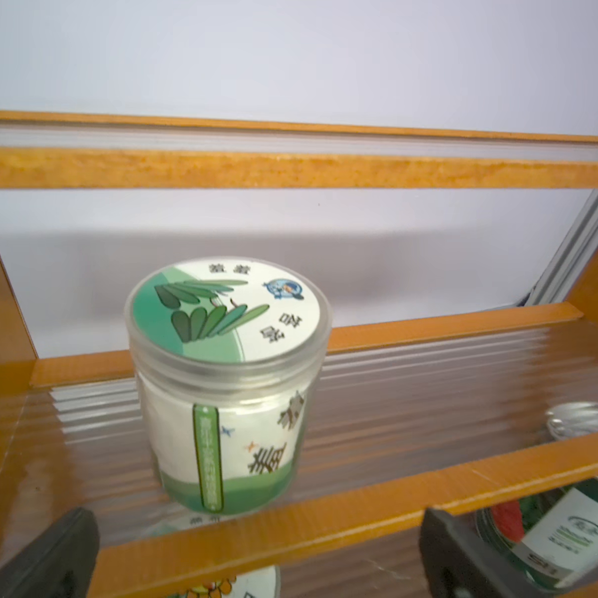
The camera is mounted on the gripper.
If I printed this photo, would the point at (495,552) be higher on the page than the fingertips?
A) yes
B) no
B

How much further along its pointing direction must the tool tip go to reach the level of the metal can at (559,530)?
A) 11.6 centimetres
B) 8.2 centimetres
B

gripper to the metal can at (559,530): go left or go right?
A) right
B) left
A

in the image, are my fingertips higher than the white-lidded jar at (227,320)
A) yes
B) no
B

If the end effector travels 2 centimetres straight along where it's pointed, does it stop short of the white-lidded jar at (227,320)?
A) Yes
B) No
A

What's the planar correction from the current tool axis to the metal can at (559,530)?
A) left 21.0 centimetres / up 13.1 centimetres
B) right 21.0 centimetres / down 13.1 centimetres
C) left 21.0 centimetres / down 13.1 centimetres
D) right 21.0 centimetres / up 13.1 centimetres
B

